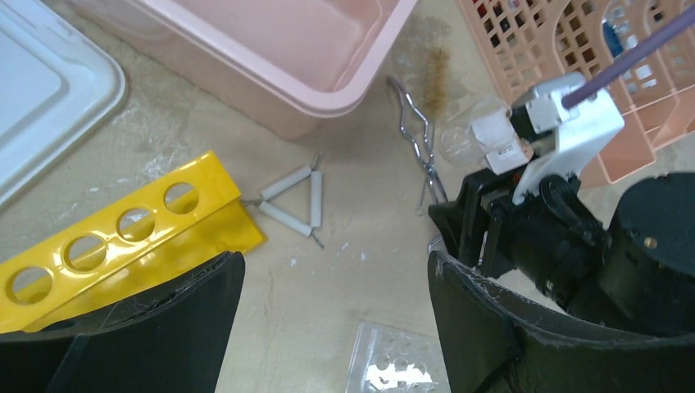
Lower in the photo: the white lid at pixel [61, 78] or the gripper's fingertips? The gripper's fingertips are lower in the photo.
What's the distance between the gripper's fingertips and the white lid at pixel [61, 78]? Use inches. 12.1 in away.
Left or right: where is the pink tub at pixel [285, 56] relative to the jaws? That's left.
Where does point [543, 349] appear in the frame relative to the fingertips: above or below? In the frame, point [543, 349] is below the fingertips.
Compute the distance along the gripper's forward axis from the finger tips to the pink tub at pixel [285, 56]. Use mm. The pink tub at pixel [285, 56]: 278 mm.
